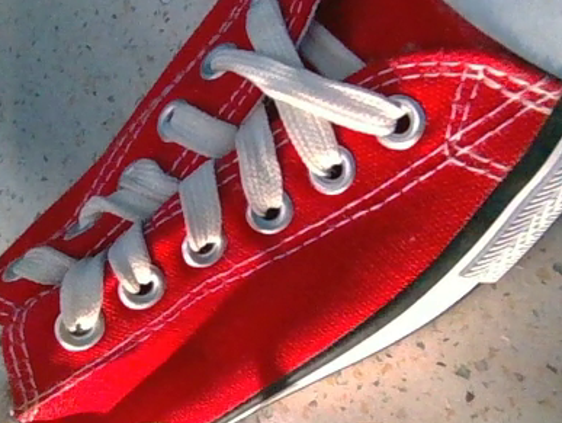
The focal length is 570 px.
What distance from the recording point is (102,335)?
114 millimetres

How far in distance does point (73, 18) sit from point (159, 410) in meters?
0.152

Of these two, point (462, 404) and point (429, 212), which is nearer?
point (429, 212)

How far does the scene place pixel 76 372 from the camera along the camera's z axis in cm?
11.5

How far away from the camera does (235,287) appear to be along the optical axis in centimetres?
12.4

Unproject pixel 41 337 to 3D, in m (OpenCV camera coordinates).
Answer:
(-0.047, 0.025, 0.108)

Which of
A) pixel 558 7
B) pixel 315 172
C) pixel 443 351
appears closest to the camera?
pixel 558 7

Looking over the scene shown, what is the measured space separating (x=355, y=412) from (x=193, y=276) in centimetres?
5.8

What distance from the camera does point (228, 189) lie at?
4.52 inches

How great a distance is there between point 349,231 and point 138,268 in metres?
0.043

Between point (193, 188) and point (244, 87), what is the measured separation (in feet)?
0.076

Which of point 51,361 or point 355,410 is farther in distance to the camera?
point 355,410

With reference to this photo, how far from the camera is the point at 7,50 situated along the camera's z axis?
23.0 centimetres

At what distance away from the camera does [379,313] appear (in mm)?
115

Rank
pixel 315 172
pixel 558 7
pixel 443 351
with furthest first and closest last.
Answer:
pixel 443 351, pixel 315 172, pixel 558 7

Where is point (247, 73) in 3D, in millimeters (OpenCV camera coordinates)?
(-7, -27, 115)

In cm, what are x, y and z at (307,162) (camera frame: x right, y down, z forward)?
(0.5, -1.0, 11.4)

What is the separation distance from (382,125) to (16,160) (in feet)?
0.548

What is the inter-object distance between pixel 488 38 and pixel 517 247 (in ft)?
0.130

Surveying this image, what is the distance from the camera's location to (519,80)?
0.320ft

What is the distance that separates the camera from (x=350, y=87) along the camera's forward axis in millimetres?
107

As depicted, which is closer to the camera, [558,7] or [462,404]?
[558,7]

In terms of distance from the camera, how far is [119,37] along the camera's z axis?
0.199 meters
